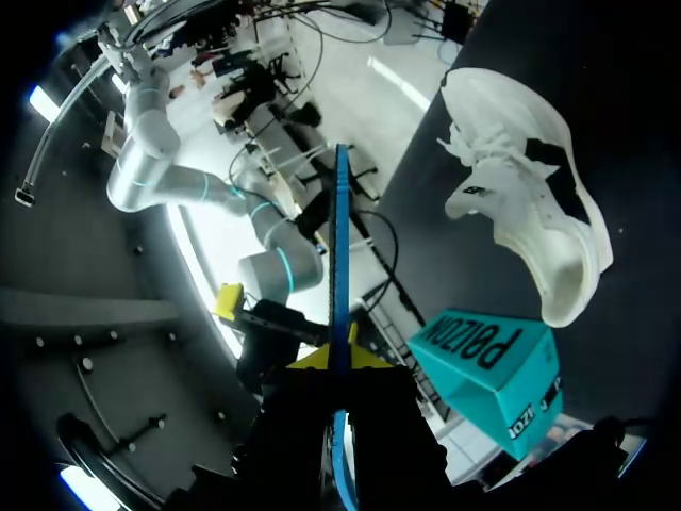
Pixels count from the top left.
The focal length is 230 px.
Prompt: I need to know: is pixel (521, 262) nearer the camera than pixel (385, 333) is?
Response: Yes

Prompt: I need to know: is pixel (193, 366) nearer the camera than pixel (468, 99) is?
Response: No

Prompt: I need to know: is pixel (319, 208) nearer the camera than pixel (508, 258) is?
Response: No

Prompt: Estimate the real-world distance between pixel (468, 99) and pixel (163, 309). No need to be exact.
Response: Around 3.2 m

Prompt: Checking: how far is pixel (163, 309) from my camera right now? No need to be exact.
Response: Around 2.2 m

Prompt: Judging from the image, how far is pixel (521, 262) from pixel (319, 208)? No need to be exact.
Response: Around 1.9 m

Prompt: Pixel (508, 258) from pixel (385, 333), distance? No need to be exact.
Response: Around 2.5 m

